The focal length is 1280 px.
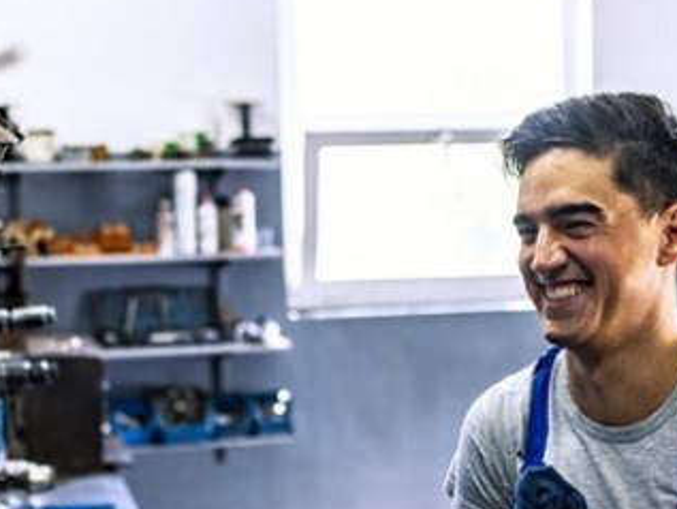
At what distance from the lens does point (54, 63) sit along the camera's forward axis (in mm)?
4091

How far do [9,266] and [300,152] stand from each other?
109 cm

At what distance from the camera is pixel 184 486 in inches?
168

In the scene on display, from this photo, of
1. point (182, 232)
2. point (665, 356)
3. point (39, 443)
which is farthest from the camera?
point (182, 232)

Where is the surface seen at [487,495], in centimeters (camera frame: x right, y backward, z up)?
(18, -153, -29)

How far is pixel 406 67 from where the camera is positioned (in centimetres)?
448

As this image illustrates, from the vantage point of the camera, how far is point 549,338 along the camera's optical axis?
141cm

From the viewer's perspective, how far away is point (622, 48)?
457 centimetres

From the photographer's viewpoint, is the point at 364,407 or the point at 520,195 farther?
the point at 364,407

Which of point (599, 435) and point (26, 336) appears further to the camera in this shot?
point (26, 336)

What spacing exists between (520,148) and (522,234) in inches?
4.1

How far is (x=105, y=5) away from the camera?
4.13m

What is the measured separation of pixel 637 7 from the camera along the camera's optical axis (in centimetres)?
458

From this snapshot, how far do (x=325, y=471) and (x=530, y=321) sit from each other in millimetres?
899

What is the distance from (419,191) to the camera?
454 cm

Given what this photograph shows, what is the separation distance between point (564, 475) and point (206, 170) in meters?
2.84

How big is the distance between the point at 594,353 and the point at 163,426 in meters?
2.73

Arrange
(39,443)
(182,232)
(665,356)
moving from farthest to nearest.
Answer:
1. (182,232)
2. (39,443)
3. (665,356)

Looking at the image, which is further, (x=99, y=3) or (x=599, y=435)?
(x=99, y=3)

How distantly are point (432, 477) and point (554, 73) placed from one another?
4.87ft

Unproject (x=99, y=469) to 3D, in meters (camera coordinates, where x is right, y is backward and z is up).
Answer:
(-0.62, -3.26, -0.55)

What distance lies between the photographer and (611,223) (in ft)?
4.66

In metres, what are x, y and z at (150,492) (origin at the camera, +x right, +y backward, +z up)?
(-0.63, -4.24, -0.80)
